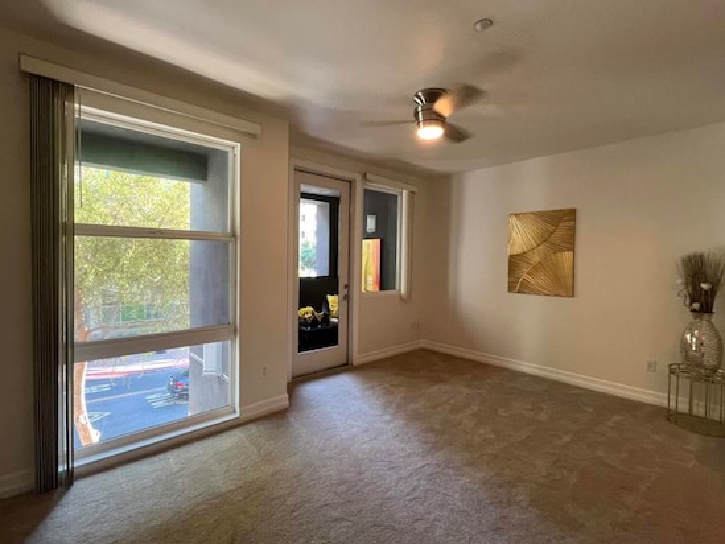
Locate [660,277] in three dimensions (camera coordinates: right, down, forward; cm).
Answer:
(276, 5, 346)

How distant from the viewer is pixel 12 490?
209 cm

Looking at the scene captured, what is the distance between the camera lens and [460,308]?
5101 mm

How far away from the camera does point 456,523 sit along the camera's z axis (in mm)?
1918

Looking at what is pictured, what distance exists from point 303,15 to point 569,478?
118 inches

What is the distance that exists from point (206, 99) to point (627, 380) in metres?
4.50

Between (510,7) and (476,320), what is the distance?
3.80 metres

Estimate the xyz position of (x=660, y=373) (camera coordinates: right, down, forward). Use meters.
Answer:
(2.76, 0.93, 3.46)

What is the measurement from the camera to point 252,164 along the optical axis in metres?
3.03

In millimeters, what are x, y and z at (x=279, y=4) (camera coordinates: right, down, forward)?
(-385, -1236, 1719)

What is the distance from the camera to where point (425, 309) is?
5.53 metres

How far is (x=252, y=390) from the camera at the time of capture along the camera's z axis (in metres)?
3.13

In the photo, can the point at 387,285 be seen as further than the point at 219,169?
Yes

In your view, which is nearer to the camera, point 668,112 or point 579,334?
point 668,112

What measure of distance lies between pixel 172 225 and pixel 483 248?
11.9ft

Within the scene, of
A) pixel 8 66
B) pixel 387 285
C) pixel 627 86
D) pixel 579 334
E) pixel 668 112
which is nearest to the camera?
pixel 8 66

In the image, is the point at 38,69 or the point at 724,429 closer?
the point at 38,69

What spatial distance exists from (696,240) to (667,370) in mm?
1194

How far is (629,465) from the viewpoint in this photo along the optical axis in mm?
2455

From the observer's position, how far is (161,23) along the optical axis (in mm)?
1892

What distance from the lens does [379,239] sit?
5.11 meters

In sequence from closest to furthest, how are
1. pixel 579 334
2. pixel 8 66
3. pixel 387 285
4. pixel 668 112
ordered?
pixel 8 66 → pixel 668 112 → pixel 579 334 → pixel 387 285

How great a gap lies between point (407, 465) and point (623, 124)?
327 centimetres
